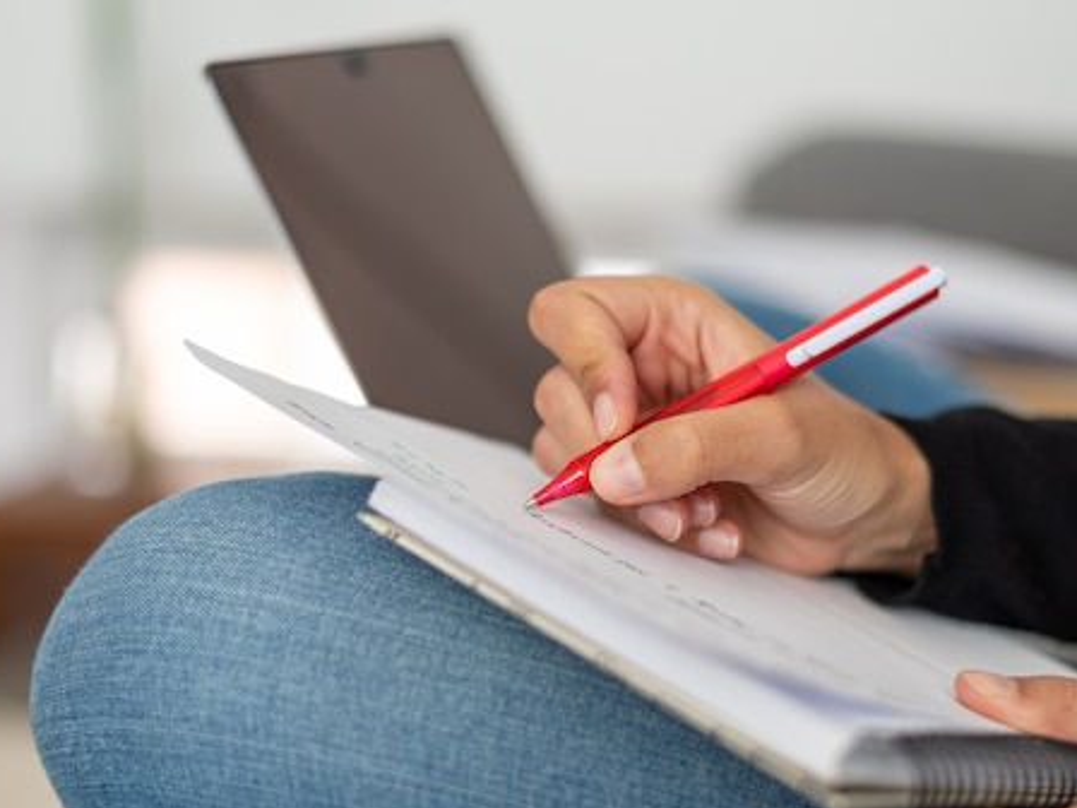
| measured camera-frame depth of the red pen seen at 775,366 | 93.2 centimetres |
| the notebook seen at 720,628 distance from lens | 79.9 centimetres |
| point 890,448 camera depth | 99.6 centimetres |
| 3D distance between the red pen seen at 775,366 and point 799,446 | 2.7 centimetres |
